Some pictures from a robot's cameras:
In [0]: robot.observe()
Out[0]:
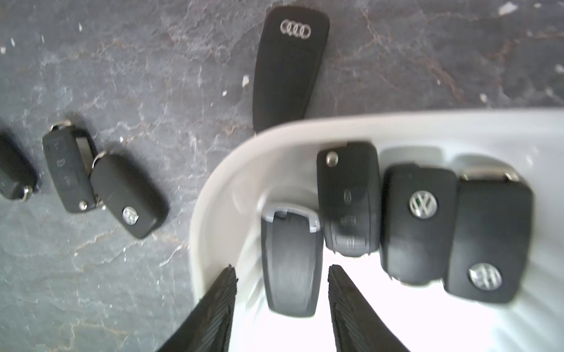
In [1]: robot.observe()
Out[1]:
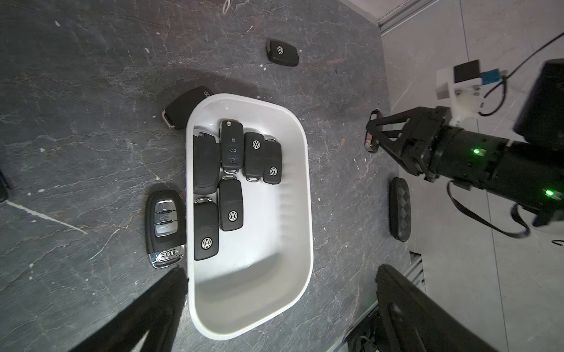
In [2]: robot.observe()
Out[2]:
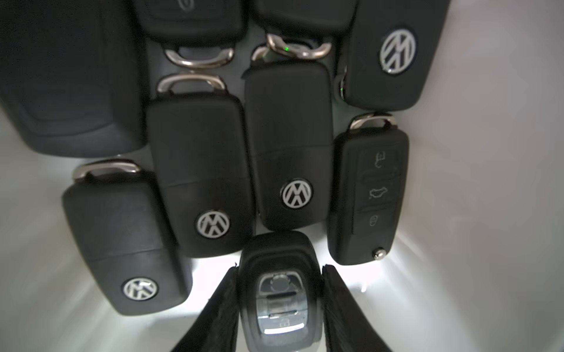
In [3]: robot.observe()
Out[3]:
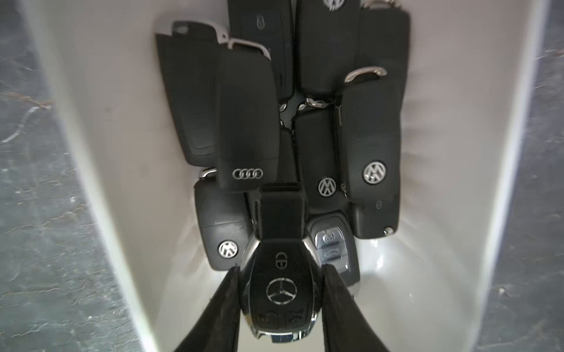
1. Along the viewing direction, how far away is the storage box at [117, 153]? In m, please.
0.078
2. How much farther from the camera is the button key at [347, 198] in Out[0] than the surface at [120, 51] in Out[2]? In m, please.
0.051
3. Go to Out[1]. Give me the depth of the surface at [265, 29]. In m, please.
0.346
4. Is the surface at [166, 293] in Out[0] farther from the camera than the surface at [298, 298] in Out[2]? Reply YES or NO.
YES
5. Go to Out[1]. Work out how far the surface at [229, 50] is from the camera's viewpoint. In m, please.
0.299
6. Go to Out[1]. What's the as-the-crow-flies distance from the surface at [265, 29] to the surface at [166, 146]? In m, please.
0.255
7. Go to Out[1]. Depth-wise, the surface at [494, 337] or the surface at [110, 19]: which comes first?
surface at [110, 19]
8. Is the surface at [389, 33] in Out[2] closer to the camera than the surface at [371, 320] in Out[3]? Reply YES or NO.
YES
